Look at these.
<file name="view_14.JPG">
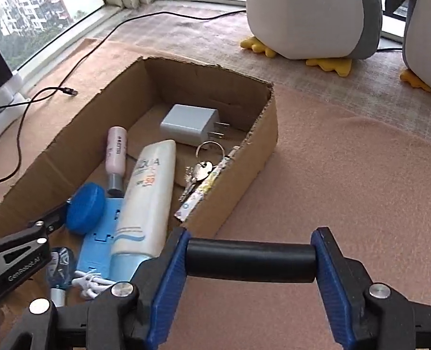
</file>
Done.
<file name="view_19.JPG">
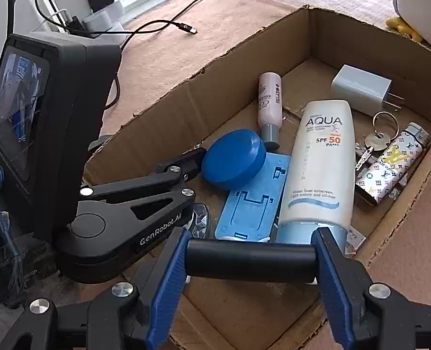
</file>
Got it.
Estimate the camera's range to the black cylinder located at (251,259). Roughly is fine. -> 107 mm
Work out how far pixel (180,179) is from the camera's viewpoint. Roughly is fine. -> 187 mm
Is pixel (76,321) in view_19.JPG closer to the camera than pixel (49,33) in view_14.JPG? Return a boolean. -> True
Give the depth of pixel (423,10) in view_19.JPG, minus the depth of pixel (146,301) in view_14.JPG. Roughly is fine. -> 158 mm
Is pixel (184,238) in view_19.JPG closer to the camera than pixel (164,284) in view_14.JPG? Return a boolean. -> False
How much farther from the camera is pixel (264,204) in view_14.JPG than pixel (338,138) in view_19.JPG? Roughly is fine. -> 50 mm
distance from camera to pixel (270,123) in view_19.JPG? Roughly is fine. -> 227 mm
